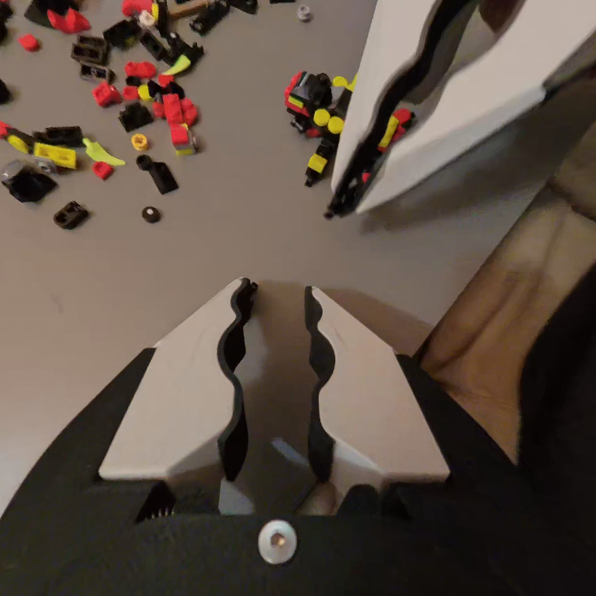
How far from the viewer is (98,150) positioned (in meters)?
0.166

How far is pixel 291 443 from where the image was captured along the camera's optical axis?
0.144 metres

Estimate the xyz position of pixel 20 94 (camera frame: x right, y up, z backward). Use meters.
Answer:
(-0.145, 0.106, -0.172)

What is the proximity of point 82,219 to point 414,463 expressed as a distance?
6.88 inches

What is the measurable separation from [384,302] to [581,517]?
118 mm

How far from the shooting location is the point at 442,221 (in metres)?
0.190

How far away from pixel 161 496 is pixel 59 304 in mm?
126

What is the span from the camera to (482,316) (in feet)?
0.598

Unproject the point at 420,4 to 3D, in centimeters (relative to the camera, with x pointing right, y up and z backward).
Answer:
(3.8, 9.2, -11.2)

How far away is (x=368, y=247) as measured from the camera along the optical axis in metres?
0.179

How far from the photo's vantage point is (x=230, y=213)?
0.564ft

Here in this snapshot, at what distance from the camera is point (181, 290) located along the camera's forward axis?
0.157 m

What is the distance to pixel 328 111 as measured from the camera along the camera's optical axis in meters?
0.174

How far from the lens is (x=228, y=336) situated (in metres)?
0.100

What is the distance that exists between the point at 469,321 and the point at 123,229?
186 millimetres

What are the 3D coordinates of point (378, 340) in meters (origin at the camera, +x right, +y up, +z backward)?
(0.024, -0.013, -0.100)

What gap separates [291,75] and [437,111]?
0.408ft
